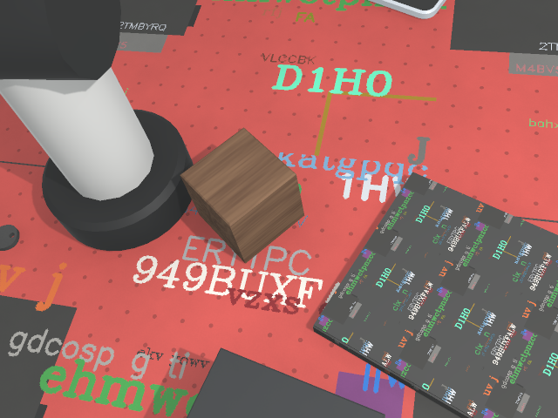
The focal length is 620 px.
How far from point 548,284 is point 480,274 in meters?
0.037

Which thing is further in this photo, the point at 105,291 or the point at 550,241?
the point at 105,291

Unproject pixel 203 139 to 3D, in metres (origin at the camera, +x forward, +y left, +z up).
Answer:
(0.452, 0.055, 0.051)

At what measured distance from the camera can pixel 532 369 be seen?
1.079 feet

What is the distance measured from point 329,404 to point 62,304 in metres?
0.200

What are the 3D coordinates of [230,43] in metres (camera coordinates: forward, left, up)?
(0.499, 0.039, 0.134)

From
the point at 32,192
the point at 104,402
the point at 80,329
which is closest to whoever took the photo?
the point at 104,402

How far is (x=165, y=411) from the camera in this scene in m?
0.353

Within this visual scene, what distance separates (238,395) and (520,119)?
10.67 inches

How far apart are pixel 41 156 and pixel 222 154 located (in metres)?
0.169

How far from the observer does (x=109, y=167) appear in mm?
368

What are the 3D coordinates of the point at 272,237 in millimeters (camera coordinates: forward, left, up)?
(396, 4, -18)

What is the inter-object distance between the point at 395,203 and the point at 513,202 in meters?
0.075

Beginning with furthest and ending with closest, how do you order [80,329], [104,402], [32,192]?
[32,192] > [80,329] > [104,402]

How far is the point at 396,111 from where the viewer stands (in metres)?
0.442

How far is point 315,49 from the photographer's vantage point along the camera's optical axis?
1.587ft

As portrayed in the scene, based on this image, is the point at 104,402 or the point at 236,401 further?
the point at 104,402

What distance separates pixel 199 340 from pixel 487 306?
170 millimetres

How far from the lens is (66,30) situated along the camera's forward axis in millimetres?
269

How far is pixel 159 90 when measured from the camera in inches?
19.05

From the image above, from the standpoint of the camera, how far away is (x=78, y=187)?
0.386 m

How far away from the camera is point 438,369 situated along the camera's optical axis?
13.21 inches

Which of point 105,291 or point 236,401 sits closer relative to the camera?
point 236,401
